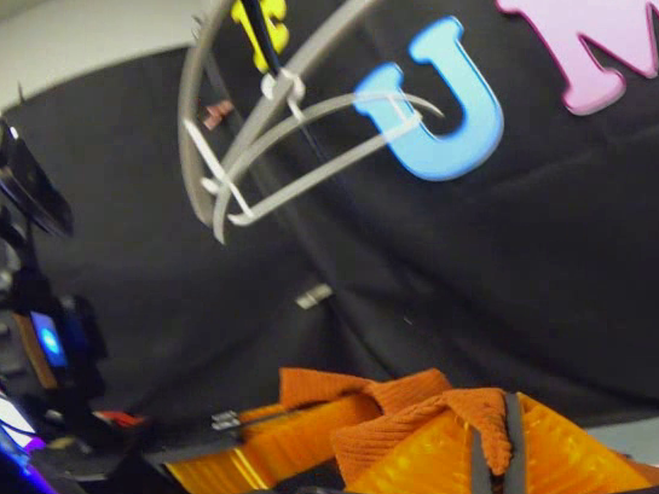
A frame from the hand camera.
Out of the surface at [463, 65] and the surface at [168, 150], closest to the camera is the surface at [463, 65].
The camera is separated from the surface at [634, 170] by 47 centimeters.
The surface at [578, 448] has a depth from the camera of 8 centimeters.
